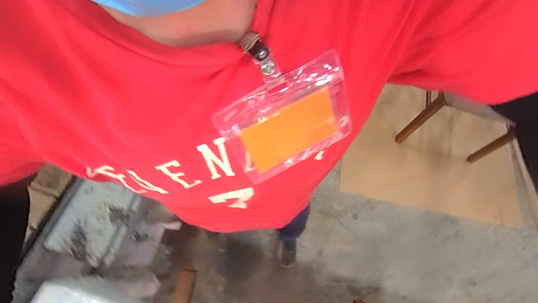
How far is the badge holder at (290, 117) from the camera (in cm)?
20.1
